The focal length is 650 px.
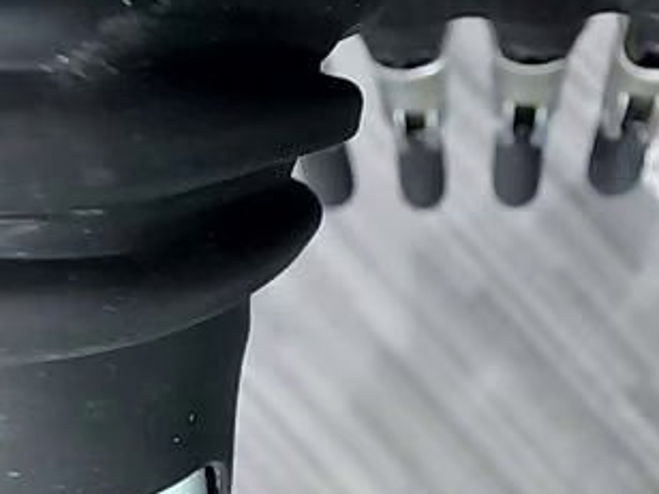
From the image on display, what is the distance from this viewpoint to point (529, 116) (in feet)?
0.50

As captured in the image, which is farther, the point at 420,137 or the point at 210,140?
the point at 420,137

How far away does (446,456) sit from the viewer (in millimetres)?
689

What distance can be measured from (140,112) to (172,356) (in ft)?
0.10

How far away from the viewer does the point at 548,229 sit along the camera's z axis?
58.1 centimetres

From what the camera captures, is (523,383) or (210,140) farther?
(523,383)

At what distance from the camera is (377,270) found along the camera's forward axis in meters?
0.66

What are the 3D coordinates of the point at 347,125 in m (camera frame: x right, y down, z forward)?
(0.002, -0.014, 0.074)

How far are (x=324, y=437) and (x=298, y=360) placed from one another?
98mm

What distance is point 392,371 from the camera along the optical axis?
0.69 meters

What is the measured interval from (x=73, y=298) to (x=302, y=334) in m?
0.67

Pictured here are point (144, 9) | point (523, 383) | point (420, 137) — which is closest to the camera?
point (144, 9)

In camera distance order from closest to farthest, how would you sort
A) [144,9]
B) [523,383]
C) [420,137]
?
[144,9], [420,137], [523,383]

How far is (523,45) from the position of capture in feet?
0.39

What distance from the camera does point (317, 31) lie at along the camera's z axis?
0.07 meters

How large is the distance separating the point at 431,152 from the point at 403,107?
18 mm

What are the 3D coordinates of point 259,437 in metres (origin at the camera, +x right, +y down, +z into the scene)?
(-0.080, 0.228, 0.785)

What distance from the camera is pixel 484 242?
23.99 inches

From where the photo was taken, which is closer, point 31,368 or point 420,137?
point 31,368

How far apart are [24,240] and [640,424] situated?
0.65 m

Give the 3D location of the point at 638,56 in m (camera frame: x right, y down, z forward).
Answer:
(0.057, -0.035, 0.113)

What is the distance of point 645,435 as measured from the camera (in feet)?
1.94

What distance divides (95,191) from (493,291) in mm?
595
